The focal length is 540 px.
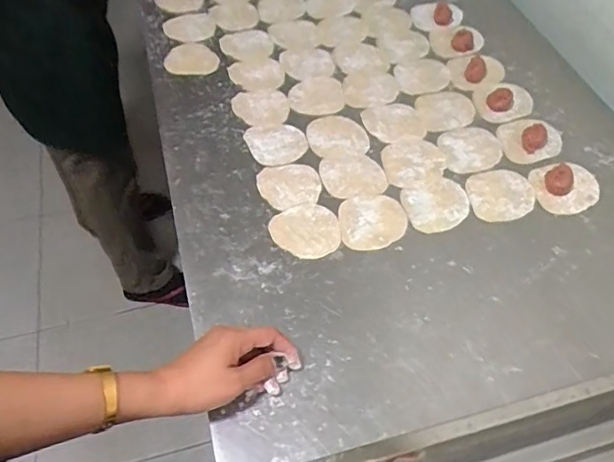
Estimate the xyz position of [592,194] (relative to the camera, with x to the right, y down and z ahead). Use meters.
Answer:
(0.339, -0.044, 0.638)

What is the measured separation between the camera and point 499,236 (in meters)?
0.607

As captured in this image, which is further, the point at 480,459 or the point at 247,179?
the point at 247,179

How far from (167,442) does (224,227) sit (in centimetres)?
79.2

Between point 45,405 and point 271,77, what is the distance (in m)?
0.517

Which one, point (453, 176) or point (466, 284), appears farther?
point (453, 176)

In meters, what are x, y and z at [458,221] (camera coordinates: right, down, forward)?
(0.174, -0.011, 0.617)

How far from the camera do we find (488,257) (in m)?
0.591

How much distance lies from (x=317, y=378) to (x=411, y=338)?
10.5 cm

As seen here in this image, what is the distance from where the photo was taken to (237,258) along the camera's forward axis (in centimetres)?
58.9

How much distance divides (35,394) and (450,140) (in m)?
0.547

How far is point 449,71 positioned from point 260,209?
36.1cm

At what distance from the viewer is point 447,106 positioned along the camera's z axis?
73.0cm

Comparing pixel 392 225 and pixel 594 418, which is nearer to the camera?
pixel 594 418

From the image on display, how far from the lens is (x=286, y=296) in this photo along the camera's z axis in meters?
0.564

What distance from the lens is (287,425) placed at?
484 millimetres

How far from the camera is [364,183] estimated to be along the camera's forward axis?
649mm

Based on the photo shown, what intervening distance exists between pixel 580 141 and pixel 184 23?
575 mm

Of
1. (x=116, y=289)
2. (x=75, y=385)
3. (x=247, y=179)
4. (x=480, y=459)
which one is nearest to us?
(x=75, y=385)

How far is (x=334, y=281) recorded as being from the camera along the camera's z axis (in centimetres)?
57.2

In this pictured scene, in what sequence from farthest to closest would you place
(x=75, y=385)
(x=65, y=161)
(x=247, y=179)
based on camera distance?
(x=65, y=161) → (x=247, y=179) → (x=75, y=385)

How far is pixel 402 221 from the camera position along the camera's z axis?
610mm

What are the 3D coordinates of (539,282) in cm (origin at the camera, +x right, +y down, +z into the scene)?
(25.1, 5.6, 57.9)
